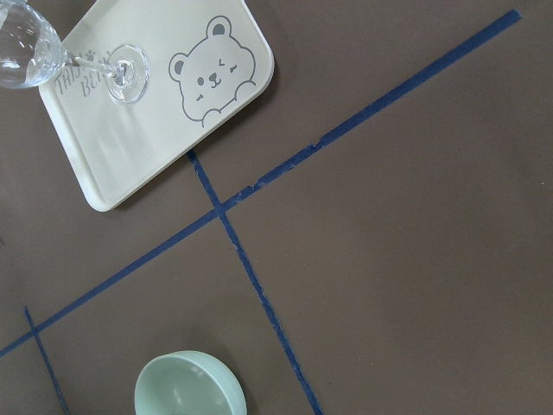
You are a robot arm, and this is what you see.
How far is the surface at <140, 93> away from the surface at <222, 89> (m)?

Roughly 0.117 metres in a straight line.

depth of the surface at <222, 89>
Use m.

The depth is 0.426 metres.

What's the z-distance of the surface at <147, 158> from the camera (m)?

The camera is 0.481 metres from the surface at <147, 158>.

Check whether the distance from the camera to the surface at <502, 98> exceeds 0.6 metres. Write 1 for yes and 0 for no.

0

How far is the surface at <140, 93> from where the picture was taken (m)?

It's 0.476 metres away.

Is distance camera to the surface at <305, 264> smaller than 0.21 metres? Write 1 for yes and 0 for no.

0

